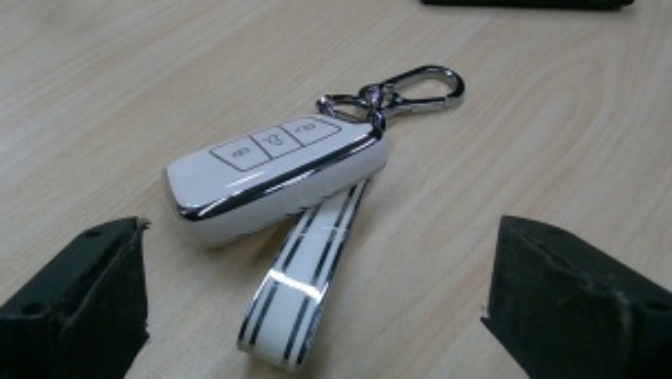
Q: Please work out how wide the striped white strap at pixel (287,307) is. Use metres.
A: 0.015
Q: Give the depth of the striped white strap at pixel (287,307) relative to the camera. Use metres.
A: 0.120
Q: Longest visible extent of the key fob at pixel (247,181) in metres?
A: 0.063
